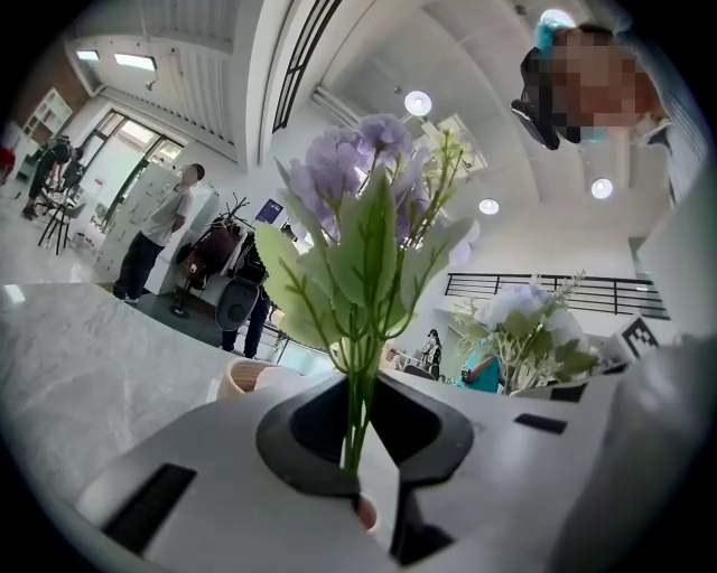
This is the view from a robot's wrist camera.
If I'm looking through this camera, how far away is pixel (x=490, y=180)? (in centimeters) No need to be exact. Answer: About 348 cm.
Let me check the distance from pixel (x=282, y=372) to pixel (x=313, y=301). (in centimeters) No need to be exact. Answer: About 25 cm.
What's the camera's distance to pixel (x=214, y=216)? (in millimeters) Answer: Maybe 2125 mm.
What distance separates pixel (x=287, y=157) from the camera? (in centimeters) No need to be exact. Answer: It's roughly 263 cm from the lens.
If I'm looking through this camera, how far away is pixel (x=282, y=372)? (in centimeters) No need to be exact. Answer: The camera is 26 cm from pixel (x=282, y=372).
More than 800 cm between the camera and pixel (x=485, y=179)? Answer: No.
